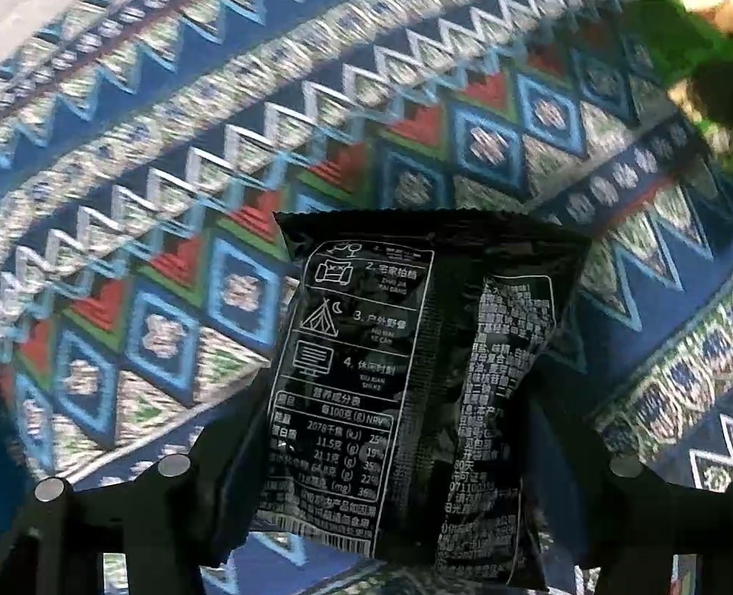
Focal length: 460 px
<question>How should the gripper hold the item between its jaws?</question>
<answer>Gently, to avoid crushing the contents</answer>
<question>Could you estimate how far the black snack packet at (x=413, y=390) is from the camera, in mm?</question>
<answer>103</answer>
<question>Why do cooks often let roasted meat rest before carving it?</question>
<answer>Resting helps the meat hold on to its juices when it is cut.</answer>
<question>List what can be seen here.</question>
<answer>Black packet, gripper jaws, patterned cloth, something green in a corner</answer>
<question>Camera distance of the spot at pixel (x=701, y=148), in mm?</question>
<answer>150</answer>
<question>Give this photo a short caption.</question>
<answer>Black food packet over a patterned cloth</answer>
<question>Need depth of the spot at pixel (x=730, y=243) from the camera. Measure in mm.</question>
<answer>138</answer>
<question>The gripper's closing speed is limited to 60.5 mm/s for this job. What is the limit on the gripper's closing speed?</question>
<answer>The closing speed is limited to 60.5 mm/s.</answer>
